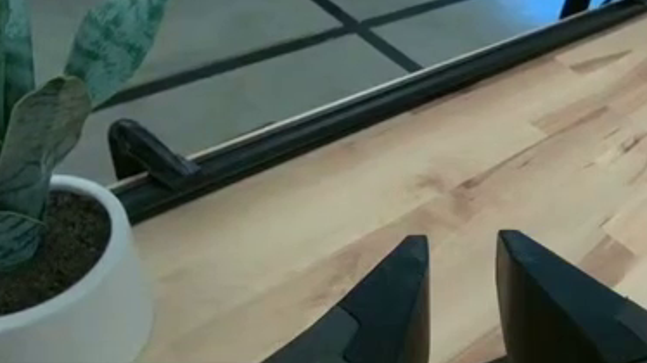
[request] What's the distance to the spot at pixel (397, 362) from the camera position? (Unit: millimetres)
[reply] Around 61 mm.
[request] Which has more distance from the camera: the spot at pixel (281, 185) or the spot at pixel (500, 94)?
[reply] The spot at pixel (500, 94).
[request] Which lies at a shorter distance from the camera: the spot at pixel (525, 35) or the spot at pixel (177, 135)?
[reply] The spot at pixel (525, 35).
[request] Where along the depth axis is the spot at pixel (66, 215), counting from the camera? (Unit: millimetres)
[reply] Around 302 mm.
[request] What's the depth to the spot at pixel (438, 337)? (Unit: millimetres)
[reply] Around 327 mm.
